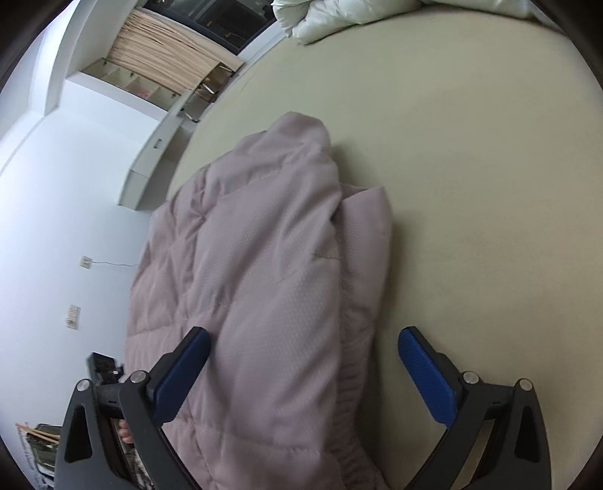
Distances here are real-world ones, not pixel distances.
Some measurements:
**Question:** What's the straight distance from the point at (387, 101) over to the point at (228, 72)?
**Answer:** 254.8 cm

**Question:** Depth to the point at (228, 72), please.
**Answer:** 171.6 cm

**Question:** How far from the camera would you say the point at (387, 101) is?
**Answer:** 15.4 cm

